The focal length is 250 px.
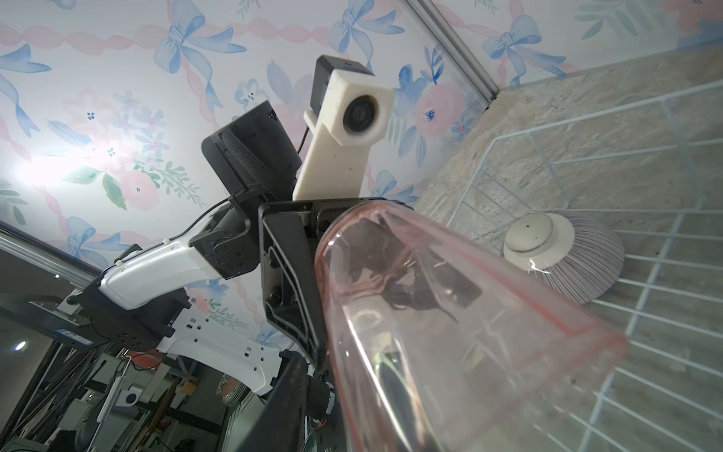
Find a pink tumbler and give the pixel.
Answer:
(450, 333)

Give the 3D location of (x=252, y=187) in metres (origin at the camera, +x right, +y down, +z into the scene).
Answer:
(-0.078, -0.031, 0.219)

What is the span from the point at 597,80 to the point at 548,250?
354 mm

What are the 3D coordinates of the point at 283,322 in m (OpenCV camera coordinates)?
(-0.033, 0.051, 0.142)

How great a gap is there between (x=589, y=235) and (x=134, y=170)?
82.8 centimetres

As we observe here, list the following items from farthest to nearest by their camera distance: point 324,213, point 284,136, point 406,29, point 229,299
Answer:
point 229,299 > point 406,29 > point 284,136 > point 324,213

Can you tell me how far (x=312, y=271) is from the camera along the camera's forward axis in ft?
0.399

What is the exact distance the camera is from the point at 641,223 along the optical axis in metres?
0.271

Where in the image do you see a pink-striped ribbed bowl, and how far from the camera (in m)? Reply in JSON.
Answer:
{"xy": [567, 263], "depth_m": 0.248}

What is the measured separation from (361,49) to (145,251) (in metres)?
0.607

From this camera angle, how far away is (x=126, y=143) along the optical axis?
1.911 ft

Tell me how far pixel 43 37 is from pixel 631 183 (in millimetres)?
1001

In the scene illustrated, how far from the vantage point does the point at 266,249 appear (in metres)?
0.148

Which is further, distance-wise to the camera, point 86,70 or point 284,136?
point 86,70

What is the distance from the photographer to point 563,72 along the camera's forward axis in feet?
1.644

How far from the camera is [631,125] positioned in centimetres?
33.2

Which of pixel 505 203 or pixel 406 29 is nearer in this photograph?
pixel 505 203

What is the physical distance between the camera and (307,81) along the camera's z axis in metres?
0.618

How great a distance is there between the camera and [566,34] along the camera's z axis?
17.50 inches
